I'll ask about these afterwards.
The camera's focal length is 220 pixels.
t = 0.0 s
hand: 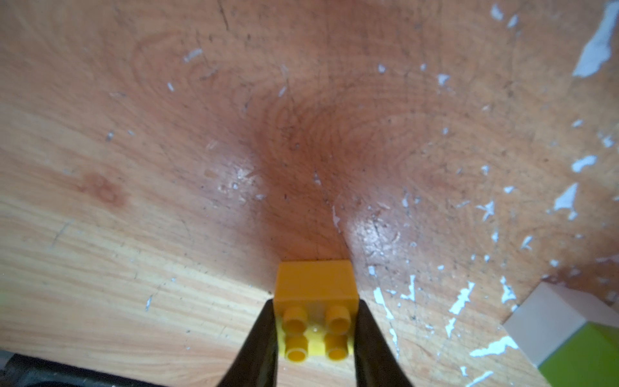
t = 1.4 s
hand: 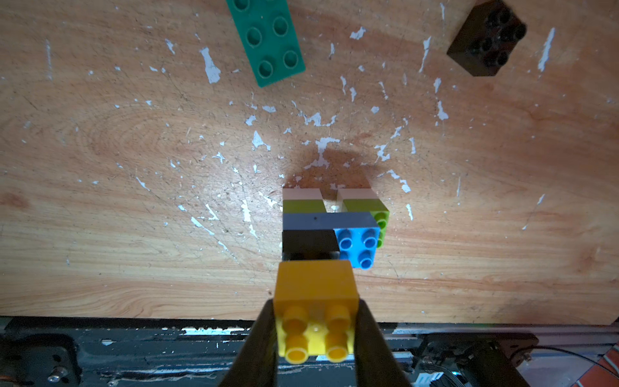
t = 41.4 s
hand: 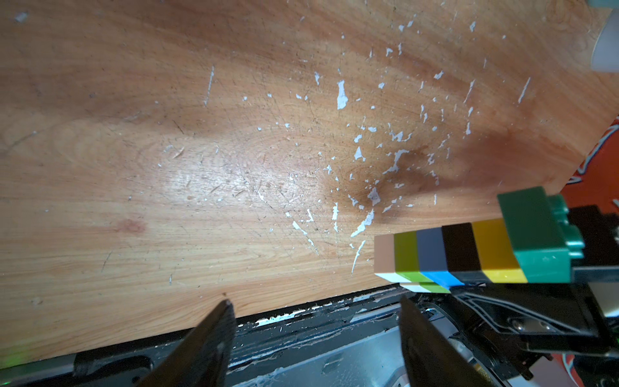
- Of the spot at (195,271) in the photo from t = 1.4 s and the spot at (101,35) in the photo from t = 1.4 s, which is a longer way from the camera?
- the spot at (195,271) in the photo from t = 1.4 s
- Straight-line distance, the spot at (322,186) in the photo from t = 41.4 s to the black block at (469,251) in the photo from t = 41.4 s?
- 124 mm
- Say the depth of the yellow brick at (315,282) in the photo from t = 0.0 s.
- 86 mm
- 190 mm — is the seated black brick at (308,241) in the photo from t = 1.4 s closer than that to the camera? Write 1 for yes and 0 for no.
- 1
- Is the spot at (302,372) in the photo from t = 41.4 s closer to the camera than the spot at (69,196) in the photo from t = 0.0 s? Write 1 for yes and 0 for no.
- 0
